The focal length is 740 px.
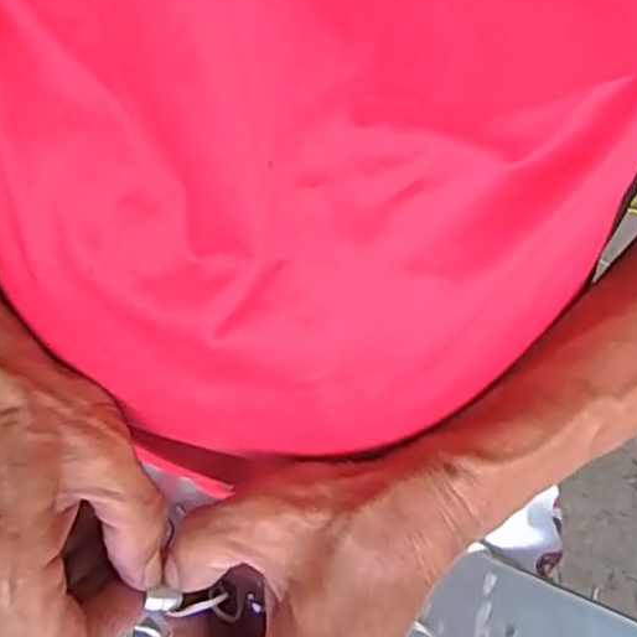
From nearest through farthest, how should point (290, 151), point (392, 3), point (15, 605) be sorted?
point (392, 3)
point (290, 151)
point (15, 605)

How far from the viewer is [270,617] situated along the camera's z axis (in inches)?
11.09

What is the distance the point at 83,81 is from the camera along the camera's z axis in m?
0.232

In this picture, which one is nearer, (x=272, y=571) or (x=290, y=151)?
(x=290, y=151)

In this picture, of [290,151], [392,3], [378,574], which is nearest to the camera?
[392,3]

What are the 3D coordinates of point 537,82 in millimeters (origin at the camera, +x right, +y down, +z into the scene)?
(58, -63, 190)

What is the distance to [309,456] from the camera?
0.299m

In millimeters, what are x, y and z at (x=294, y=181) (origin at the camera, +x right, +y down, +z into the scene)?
(-8, -44, 230)

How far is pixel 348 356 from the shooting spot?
0.256m

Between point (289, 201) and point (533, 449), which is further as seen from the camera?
point (533, 449)

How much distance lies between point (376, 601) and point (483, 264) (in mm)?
122

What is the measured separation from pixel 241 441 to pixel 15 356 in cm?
8.9

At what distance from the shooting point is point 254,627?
32.7 cm

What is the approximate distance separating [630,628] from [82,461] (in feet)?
1.037

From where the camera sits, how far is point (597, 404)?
291mm

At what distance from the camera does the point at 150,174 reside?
9.03 inches

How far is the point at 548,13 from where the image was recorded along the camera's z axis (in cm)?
17.0

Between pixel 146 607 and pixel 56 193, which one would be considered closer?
pixel 56 193

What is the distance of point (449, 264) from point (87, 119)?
129 mm

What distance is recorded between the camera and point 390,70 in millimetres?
197

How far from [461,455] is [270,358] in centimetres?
8.9

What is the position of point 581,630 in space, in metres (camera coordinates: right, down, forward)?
(0.138, 0.159, 0.438)

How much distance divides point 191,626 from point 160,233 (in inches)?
6.07
